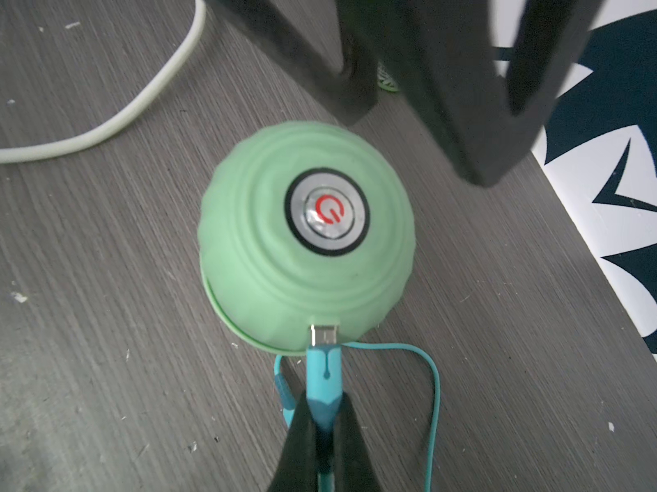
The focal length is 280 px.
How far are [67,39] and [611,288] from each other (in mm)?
531

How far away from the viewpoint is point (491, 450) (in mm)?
201

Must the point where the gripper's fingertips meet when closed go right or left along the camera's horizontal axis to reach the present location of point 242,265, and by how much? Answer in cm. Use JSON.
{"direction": "left", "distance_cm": 2.8}

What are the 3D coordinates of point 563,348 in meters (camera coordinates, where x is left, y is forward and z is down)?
(-0.220, 0.248, 0.090)

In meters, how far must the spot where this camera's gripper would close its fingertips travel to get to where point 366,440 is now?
0.112

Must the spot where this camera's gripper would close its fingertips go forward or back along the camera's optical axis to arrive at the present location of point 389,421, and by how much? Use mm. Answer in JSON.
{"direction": "forward", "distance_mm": 93}

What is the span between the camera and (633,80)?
9.84 inches

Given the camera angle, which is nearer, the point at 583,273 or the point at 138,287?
the point at 138,287

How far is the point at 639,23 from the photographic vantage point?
0.771ft

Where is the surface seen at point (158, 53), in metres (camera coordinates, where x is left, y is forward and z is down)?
(0.127, 0.214, -0.135)

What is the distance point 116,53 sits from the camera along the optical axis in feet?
0.675

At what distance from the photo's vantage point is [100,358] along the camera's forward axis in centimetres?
15.7

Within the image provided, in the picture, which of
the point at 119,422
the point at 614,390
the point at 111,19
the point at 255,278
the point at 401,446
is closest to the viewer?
the point at 255,278

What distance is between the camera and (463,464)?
193 mm

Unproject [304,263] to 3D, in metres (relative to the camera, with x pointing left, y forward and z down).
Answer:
(0.007, 0.076, 0.004)

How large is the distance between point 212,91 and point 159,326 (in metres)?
0.164

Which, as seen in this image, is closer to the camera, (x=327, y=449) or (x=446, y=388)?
(x=327, y=449)

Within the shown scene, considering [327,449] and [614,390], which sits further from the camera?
[614,390]

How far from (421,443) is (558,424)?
0.135 meters

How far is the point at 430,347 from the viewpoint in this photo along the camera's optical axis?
210mm

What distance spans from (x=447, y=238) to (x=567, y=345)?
0.498 ft

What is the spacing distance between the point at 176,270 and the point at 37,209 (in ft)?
0.270

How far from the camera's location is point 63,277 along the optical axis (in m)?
0.162

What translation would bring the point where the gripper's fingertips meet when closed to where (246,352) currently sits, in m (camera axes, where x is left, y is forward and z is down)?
(0.056, 0.081, 0.011)

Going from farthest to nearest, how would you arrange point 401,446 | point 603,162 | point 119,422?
1. point 603,162
2. point 401,446
3. point 119,422

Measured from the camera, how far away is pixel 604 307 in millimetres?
278

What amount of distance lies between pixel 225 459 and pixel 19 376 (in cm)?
11.2
